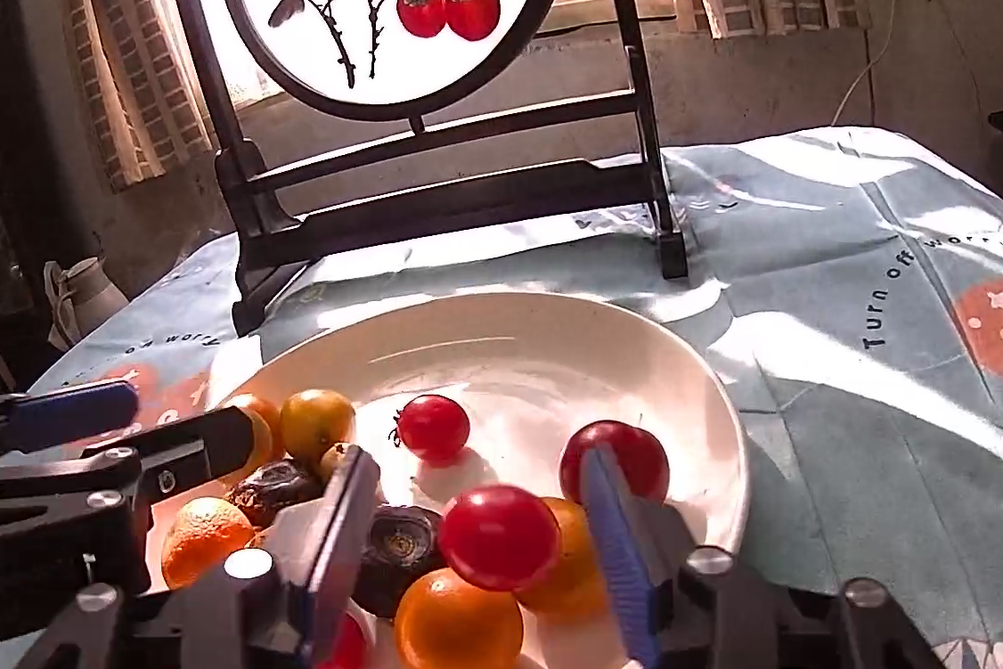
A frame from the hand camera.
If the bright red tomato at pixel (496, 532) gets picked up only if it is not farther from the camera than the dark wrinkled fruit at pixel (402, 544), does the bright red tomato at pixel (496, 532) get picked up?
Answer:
Yes.
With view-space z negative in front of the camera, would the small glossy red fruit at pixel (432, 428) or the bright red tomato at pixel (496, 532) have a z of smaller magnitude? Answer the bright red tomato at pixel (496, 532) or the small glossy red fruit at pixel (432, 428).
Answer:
The bright red tomato.
